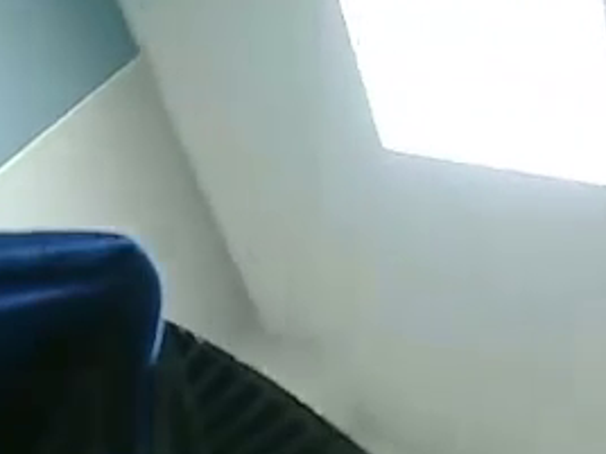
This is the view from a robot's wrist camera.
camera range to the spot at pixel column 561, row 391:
3019 mm
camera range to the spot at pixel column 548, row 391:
3056 mm
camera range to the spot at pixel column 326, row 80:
2649 mm
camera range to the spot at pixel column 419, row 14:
2346 mm
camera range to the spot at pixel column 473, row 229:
2758 mm
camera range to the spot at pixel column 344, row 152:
2800 mm
